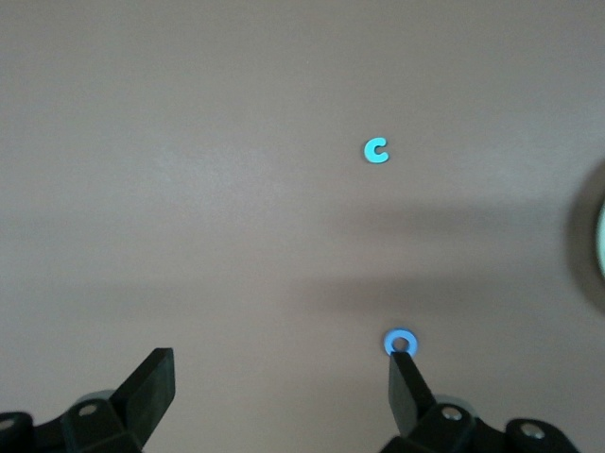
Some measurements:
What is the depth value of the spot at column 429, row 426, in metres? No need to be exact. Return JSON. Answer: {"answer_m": 0.10}
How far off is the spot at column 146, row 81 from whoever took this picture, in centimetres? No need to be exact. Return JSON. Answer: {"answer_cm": 38}
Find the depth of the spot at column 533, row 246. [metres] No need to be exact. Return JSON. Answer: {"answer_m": 0.37}
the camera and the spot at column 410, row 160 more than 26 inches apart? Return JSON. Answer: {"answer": false}
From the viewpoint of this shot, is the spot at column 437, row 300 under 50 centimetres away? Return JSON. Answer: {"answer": true}
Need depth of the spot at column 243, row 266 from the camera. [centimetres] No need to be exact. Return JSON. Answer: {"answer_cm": 39}
